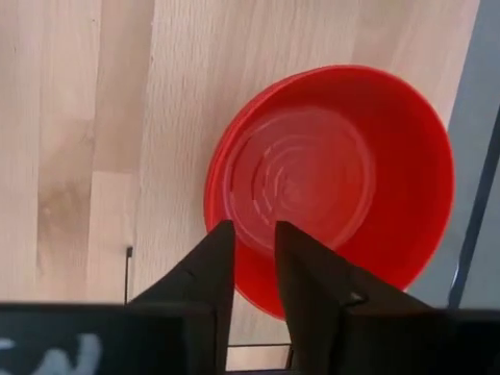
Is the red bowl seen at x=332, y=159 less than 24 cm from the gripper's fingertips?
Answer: Yep
